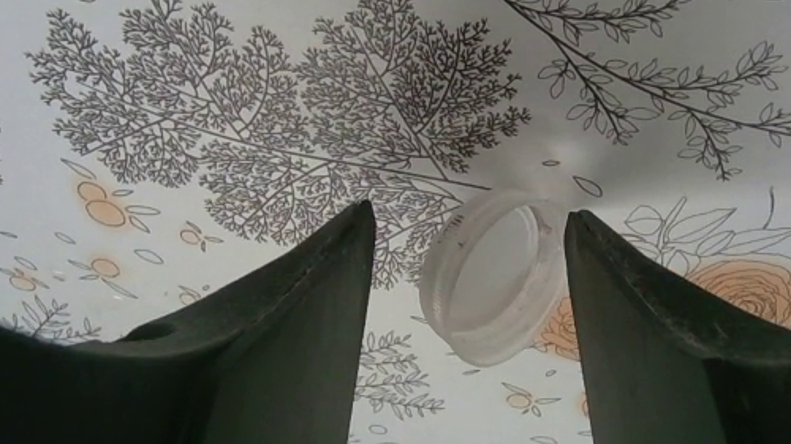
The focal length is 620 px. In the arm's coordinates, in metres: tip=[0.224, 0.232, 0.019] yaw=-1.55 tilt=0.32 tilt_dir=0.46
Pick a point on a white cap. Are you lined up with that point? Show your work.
White cap: at (494, 277)
Spot straight below the gripper: (471, 210)
Gap right in the image ≈ 0.007 m
Gap up in the image ≈ -0.021 m
Image right, in the arm's axes = (cos(yaw), sin(yaw)) = (cos(-1.55), sin(-1.55)) = (0.021, -1.000)
Image up, in the arm's axes = (-sin(yaw), cos(yaw)) = (1.000, 0.021)
Move = gap right × image right + gap up × image up = 0.007 × (0.021, -1.000) + (-0.021) × (1.000, 0.021) = (-0.021, -0.007) m
New position = tip + move = (0.224, 0.232) + (-0.021, -0.007) = (0.203, 0.225) m
Distance to move = √((-0.021)² + (-0.007)²) = 0.022 m
Lined up (within 0.02 m)? 0.022 ≥ 0.02, so no
